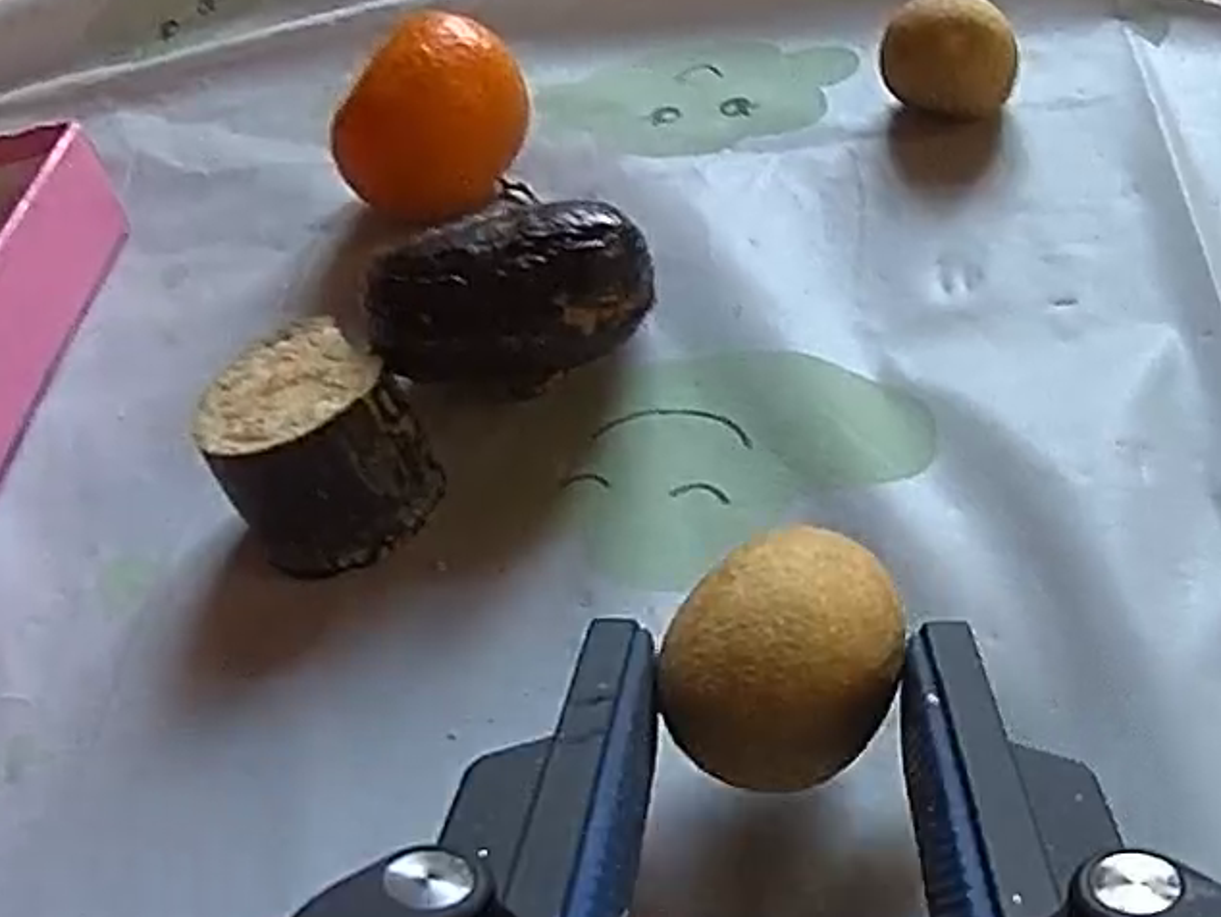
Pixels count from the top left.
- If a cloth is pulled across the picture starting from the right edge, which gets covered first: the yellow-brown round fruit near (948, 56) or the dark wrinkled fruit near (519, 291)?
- The yellow-brown round fruit.
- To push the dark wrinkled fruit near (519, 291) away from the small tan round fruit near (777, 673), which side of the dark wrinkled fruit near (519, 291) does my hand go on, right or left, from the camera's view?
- Right.
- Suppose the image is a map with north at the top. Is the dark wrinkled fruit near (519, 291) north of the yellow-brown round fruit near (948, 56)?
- No.
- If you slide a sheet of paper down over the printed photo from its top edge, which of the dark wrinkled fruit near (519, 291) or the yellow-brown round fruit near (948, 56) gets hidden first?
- The yellow-brown round fruit.
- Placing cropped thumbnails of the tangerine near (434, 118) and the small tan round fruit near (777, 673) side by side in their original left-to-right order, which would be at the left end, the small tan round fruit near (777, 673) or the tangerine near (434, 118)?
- The tangerine.
